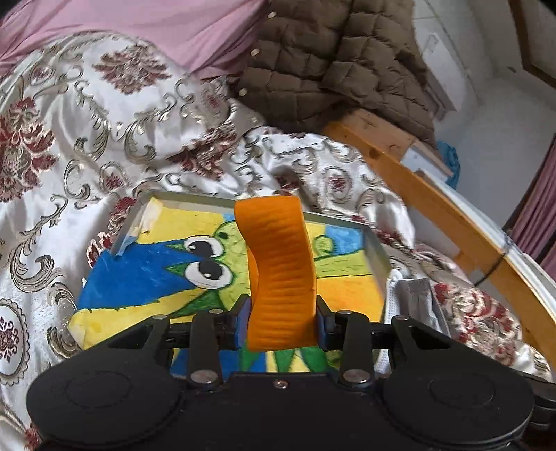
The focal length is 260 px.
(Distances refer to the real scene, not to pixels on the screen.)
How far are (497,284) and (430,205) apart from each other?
0.207 meters

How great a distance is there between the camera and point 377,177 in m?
0.518

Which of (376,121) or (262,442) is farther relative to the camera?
(376,121)

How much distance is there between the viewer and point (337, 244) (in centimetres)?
40.0

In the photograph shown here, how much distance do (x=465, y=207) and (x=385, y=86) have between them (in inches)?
16.13

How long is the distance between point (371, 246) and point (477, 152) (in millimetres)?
2712

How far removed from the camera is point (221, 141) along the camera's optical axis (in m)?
0.494

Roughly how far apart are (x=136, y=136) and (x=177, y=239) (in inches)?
8.20

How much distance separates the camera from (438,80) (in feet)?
3.935

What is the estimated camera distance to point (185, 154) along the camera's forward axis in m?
0.447

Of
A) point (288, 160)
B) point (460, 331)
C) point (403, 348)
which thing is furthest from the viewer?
point (288, 160)

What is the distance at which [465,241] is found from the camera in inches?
15.62

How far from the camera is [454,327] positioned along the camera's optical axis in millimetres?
278

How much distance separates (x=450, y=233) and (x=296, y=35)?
0.629 meters

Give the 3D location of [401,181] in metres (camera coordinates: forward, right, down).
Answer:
(0.502, 0.256, -0.124)

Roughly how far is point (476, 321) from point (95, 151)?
0.650 meters

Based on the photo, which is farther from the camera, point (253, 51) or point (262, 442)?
point (253, 51)

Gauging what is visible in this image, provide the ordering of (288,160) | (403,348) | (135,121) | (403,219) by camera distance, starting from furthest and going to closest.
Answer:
(288,160) > (403,219) > (135,121) > (403,348)

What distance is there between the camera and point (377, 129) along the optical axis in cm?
57.0

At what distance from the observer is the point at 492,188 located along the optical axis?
197.9 centimetres

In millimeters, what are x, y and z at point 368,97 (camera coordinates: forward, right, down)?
(554, 218, -357)

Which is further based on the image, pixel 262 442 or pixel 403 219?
pixel 403 219

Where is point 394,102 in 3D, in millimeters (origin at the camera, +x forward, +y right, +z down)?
(604, 315, -384)
